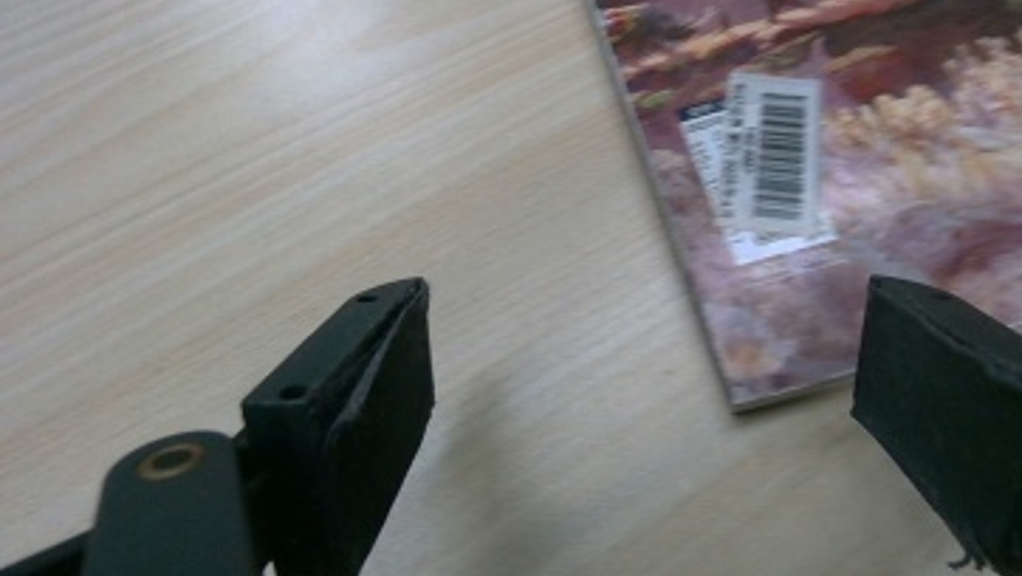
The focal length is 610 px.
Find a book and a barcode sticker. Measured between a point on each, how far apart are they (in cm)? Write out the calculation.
Book: pixel (907, 91), depth ≈ 13.6 cm
Barcode sticker: pixel (772, 136), depth ≈ 13.5 cm
Offset in the image plane ≈ 3.2 cm
Depth offset = 13.6 − 13.5 = 0.1 cm
Total distance = √(offset in the image plane² + depth offset²) = √(3.2² + 0.1²) = 3.2 cm
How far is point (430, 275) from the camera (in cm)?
12.8
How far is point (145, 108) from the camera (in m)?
0.153
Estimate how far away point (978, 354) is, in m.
0.068
